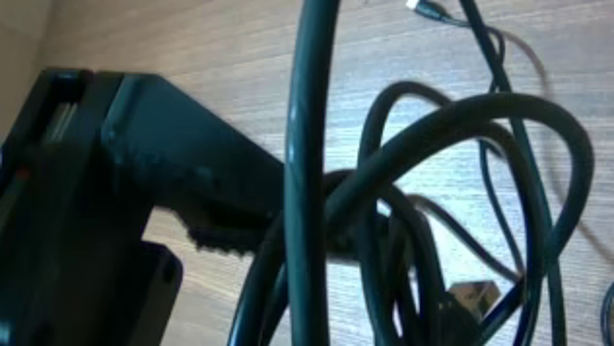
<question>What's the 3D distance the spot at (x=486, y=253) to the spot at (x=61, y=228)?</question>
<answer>Roughly 28.3 cm</answer>
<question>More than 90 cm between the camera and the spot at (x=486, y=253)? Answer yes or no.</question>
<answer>No</answer>
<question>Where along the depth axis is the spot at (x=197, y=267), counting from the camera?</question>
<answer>Roughly 52.2 cm</answer>
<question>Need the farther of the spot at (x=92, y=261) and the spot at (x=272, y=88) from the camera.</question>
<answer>The spot at (x=272, y=88)</answer>
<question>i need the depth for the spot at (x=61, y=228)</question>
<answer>Roughly 13.0 cm</answer>
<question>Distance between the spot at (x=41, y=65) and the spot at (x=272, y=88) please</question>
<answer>Roughly 47.8 cm</answer>
